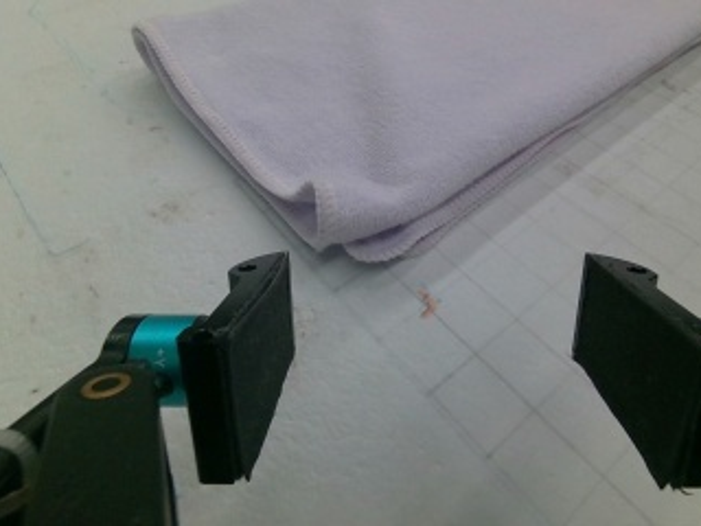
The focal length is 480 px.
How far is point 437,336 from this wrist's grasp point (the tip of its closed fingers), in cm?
4.3

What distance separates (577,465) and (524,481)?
0.02m

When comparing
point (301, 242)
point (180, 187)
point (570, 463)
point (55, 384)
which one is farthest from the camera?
point (180, 187)

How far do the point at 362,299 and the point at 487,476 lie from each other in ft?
0.22

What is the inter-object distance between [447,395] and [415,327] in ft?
0.08

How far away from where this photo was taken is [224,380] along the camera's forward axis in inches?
2.80

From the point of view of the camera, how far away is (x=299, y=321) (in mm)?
157

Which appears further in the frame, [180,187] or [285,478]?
[180,187]

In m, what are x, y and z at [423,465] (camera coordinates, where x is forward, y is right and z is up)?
(0.127, 0.020, -0.055)

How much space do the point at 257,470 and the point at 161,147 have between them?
0.15 m

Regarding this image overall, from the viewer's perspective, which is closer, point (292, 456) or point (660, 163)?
point (292, 456)

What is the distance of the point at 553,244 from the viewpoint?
6.79 inches

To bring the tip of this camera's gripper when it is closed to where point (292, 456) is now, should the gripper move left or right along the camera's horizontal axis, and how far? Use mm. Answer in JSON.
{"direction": "left", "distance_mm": 35}

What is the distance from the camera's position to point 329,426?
13.6 cm

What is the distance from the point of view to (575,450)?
0.13 m

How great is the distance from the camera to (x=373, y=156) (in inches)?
7.55

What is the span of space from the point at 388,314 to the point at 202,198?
9.1 cm

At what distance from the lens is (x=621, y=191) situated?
0.618 ft

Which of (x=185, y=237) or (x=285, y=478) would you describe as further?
(x=185, y=237)

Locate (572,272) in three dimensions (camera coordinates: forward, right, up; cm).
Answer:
(16.4, 8.0, -0.4)

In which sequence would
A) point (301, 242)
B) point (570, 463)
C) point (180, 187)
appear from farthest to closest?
point (180, 187)
point (301, 242)
point (570, 463)

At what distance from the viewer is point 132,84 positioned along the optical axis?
0.25 metres

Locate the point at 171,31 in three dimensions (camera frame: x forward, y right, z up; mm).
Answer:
(248, -90, 117)

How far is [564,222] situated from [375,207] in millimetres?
76

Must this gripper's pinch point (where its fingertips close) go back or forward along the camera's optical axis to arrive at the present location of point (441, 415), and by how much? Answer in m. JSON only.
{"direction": "forward", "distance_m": 0.023}

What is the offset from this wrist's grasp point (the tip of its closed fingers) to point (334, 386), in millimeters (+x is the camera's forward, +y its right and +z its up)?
(30, -24, -29)

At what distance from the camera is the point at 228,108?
0.22 m
